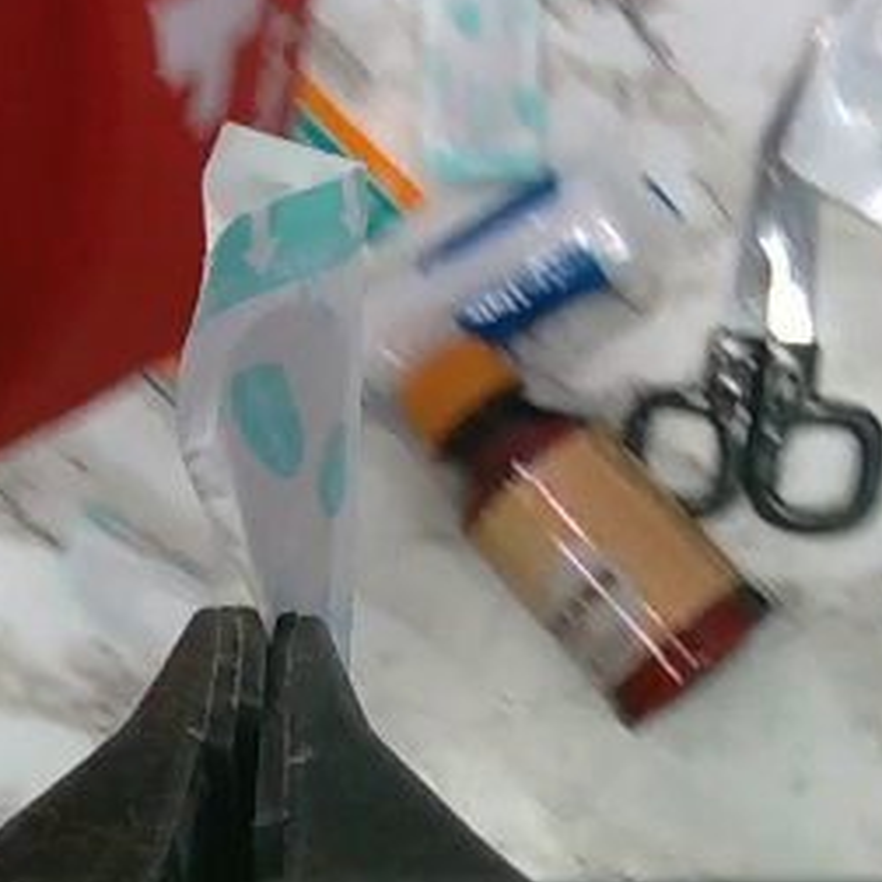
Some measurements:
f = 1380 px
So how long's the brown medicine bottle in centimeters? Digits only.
10.0
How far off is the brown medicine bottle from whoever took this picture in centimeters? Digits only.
31.1
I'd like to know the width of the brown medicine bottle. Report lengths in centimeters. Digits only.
4.1
